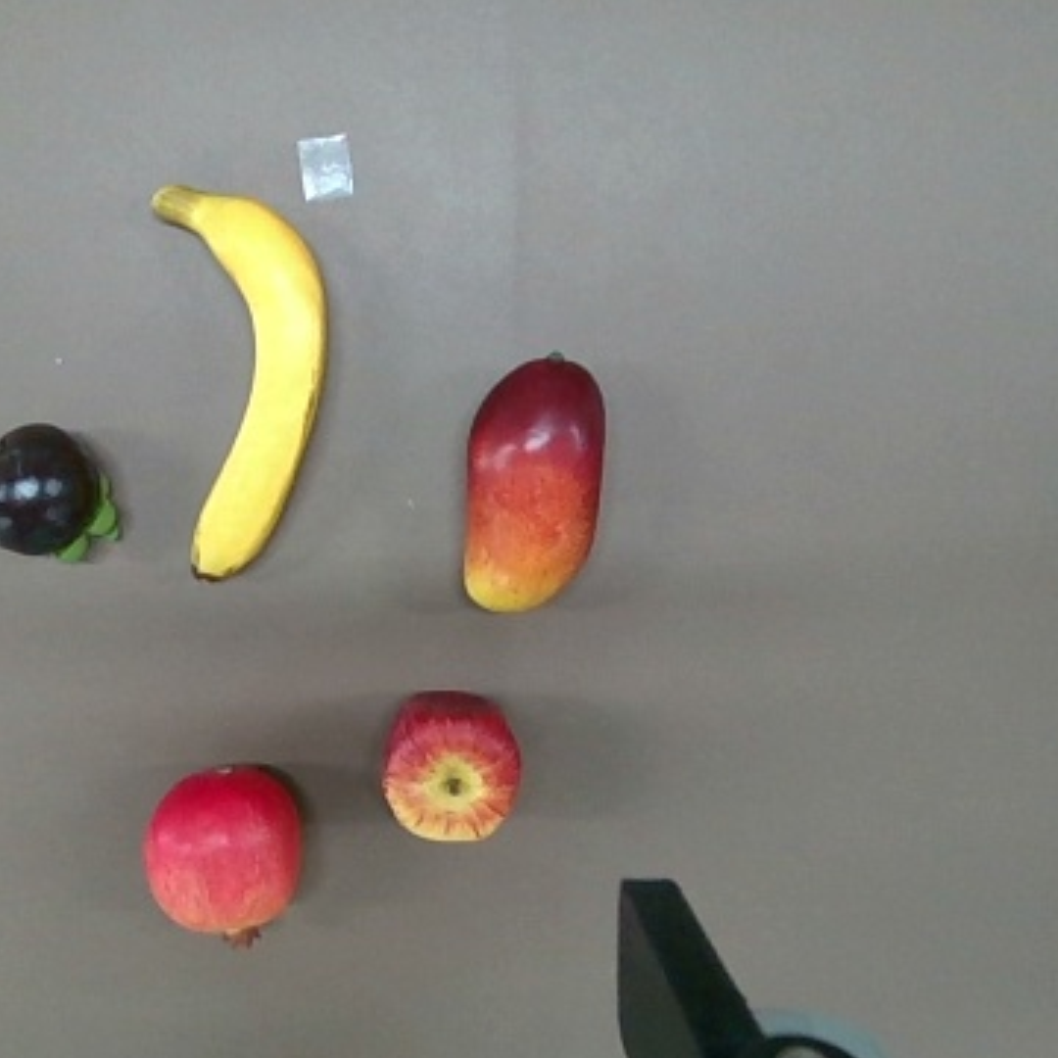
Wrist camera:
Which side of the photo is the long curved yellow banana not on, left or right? Right
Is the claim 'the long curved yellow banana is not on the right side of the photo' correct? Yes
